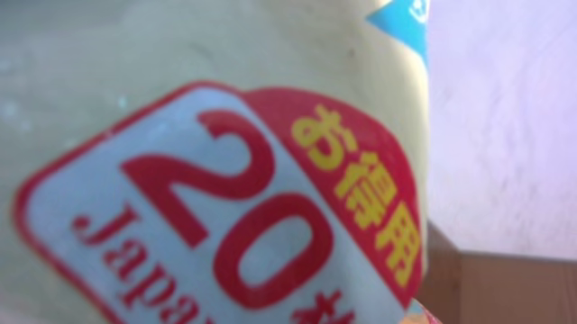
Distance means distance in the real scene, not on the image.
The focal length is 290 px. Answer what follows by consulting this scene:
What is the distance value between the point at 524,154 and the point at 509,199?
13.8 cm

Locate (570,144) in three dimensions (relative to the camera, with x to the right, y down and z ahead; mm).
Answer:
(259, -15, 265)

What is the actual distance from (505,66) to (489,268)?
2.137 ft

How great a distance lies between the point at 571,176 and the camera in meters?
0.315

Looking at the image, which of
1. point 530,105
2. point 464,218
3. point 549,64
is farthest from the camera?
point 464,218

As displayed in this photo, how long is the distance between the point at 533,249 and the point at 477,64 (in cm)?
59.8

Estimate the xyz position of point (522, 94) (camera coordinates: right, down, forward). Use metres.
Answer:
(0.179, -0.050, 0.219)

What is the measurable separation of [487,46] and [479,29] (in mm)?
16

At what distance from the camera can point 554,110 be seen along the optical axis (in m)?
0.229

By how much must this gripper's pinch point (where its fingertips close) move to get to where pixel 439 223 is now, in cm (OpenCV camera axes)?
(30.6, 9.1, 48.4)

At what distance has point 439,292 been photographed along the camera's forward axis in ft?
1.962

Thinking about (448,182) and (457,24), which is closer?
(457,24)

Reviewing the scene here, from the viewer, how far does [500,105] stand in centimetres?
23.6

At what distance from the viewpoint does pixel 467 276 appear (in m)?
0.687

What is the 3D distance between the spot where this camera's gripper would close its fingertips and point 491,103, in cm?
23.3

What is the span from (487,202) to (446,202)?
0.053 metres

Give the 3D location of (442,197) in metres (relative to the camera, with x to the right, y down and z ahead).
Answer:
(0.238, 0.056, 0.443)

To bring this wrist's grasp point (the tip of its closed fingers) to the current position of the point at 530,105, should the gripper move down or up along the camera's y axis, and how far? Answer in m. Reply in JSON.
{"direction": "up", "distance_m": 0.078}

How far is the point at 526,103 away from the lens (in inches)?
8.94

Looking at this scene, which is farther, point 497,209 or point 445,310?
point 445,310

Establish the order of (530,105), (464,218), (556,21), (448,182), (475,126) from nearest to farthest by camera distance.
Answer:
(556,21), (530,105), (475,126), (448,182), (464,218)

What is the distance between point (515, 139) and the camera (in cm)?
27.3

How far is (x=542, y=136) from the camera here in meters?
0.261

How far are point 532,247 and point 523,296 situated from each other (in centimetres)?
12.6

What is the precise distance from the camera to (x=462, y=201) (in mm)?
446

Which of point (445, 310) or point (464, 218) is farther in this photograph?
point (445, 310)
